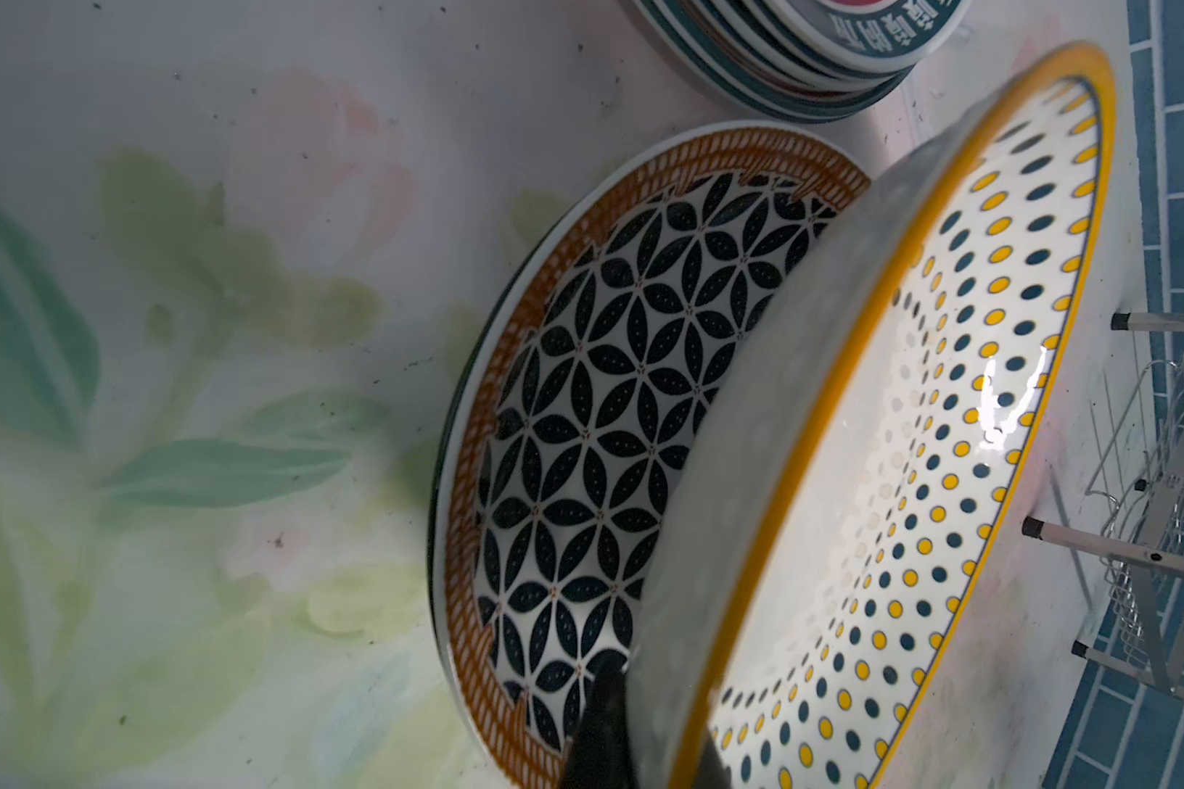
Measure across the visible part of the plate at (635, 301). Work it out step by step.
Physical size ≈ 14.0 cm
Opposite edges: (455, 692), (744, 123)
Size in pixels = sqrt((744 - 455)^2 + (692 - 123)^2) = 638 px
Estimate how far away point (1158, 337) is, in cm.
59.1
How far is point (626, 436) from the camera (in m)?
0.154
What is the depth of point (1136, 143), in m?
0.438
